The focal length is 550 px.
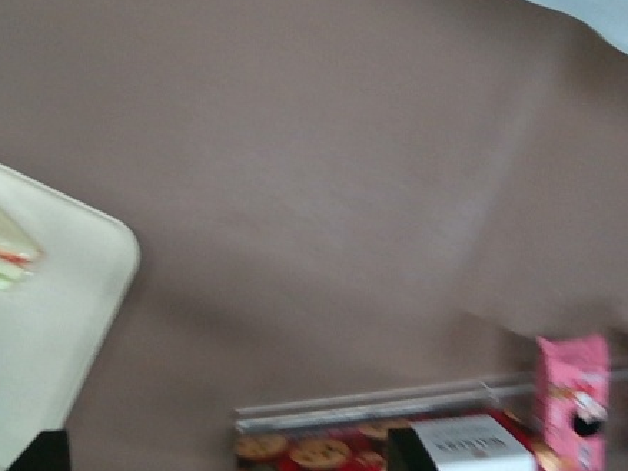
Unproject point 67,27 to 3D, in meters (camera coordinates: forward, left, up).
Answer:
(0.463, 0.214, 0.181)

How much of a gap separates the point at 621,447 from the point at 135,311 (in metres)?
0.48

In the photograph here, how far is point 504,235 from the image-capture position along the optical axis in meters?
0.53

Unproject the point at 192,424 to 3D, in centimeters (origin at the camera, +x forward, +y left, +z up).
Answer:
(49.1, 11.1, -17.2)

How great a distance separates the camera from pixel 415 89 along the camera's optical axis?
1.669 feet

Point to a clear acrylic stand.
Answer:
(375, 402)

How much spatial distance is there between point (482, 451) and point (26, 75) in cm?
48.4

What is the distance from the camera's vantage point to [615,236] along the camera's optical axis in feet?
1.77

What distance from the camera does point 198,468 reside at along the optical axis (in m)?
0.49

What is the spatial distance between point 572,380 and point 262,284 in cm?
27.1

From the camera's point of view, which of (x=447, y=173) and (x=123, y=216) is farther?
(x=447, y=173)

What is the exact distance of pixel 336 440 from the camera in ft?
1.50

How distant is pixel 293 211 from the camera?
49.7 cm

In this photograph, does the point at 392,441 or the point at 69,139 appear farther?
the point at 69,139

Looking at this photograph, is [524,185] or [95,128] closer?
[95,128]

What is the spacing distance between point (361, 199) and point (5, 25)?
0.35 metres

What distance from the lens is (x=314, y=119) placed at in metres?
0.50

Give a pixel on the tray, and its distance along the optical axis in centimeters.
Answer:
[77, 288], 47.0 centimeters

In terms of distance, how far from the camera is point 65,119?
466 millimetres
